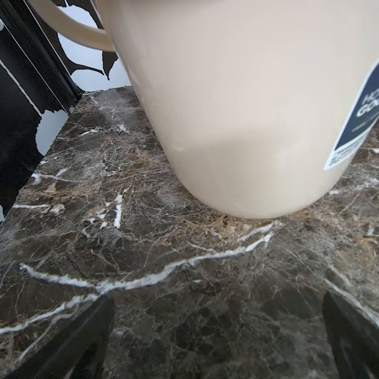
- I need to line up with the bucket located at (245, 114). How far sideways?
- 13 mm to the right
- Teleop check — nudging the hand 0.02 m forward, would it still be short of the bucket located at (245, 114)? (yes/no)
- Yes
